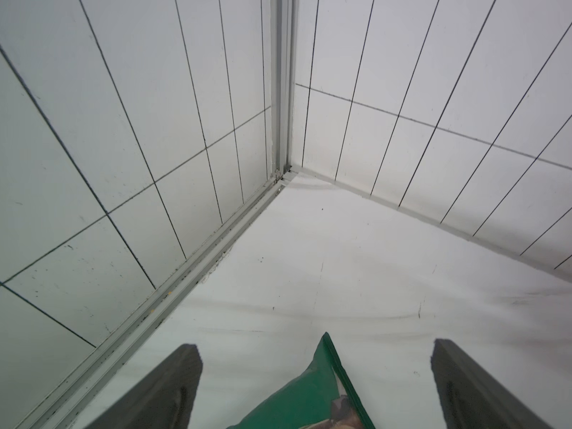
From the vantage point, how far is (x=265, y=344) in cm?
26.0

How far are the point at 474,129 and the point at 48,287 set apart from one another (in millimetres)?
496

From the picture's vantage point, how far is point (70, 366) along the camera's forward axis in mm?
271

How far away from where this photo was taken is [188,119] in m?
0.287

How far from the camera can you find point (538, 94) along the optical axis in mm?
254

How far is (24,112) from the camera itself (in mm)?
170

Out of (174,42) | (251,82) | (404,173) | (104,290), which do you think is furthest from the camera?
(404,173)

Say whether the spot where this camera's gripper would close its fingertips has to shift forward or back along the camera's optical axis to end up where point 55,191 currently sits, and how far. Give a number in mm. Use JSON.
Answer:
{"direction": "forward", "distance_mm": 106}

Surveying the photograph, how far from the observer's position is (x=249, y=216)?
0.396 m

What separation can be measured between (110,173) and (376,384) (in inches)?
12.64

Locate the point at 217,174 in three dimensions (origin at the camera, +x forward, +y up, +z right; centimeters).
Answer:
(36.2, 5.5, -10.0)

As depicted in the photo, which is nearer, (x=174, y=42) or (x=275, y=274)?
(x=174, y=42)

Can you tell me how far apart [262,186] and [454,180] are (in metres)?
0.322

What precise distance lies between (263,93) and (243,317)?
1.004ft

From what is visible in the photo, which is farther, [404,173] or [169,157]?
[404,173]

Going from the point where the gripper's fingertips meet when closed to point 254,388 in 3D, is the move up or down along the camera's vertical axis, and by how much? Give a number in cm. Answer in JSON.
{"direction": "down", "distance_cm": 10.5}

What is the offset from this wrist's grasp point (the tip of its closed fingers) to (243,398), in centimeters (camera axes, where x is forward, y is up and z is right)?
(13.2, -11.0, -4.5)

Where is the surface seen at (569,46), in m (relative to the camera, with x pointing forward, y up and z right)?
(0.223, 0.160, 0.287)

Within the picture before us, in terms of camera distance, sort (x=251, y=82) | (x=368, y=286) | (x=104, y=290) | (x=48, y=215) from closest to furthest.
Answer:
(x=48, y=215)
(x=104, y=290)
(x=368, y=286)
(x=251, y=82)

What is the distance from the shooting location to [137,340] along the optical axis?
270 millimetres

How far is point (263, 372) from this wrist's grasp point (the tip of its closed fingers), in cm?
17.8

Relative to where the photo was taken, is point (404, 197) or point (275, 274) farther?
point (404, 197)

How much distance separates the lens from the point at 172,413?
85 mm

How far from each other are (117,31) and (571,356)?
560 millimetres

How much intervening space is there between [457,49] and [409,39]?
0.184 ft

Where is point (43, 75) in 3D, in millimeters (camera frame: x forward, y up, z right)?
(170, 86, -160)

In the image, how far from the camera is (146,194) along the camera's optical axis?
0.895 feet
